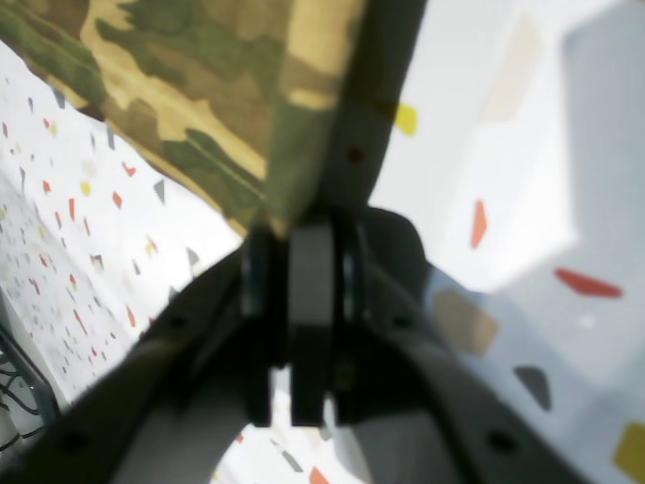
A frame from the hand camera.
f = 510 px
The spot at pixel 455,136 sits 3.3 in from the camera.
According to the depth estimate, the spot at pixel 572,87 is 2.7 in from the camera.
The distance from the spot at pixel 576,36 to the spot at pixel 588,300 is 1.4 in.
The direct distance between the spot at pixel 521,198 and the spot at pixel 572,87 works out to 0.7 in.
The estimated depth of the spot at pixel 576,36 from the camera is 2.7 in.
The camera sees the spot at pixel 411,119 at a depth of 3.4 in.
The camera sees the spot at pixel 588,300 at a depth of 3.0 in.
